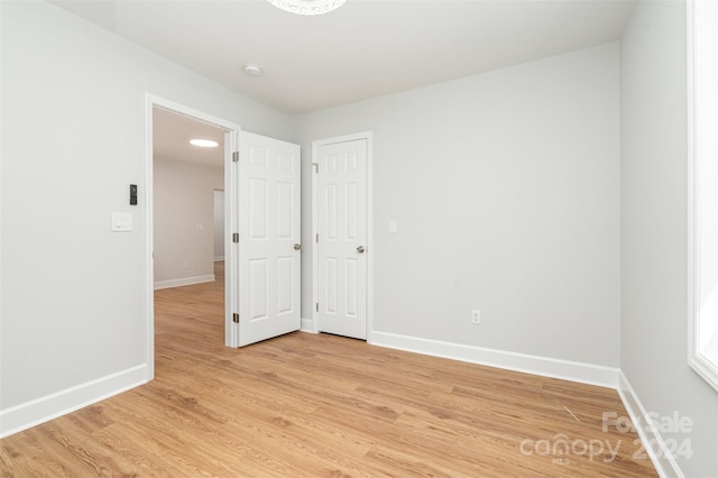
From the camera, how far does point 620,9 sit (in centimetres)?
202

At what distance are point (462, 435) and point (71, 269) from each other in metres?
2.61

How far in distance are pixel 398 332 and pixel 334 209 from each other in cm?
149

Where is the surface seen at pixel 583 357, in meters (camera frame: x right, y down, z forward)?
(1.72, 0.91, 2.50)

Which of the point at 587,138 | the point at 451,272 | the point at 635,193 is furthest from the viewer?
the point at 451,272

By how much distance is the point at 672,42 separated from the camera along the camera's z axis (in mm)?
1474

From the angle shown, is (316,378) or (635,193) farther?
(316,378)

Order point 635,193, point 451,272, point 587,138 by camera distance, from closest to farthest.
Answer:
point 635,193 → point 587,138 → point 451,272

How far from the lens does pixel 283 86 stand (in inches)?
125

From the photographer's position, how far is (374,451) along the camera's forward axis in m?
1.70

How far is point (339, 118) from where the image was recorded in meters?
3.65

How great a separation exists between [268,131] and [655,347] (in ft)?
12.1

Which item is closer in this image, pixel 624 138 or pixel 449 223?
pixel 624 138

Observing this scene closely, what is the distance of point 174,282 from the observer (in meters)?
6.83

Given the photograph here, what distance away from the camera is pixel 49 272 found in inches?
79.0

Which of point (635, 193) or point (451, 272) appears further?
point (451, 272)

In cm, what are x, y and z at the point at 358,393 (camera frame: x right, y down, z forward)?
(0, 110, 234)

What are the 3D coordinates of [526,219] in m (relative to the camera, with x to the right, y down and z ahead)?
(1.38, -0.16, 2.69)

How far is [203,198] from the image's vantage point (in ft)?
24.4

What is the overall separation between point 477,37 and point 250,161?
2265 millimetres

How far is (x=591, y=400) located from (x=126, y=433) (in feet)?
9.59

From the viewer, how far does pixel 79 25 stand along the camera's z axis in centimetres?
214

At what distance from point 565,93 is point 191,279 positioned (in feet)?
24.0
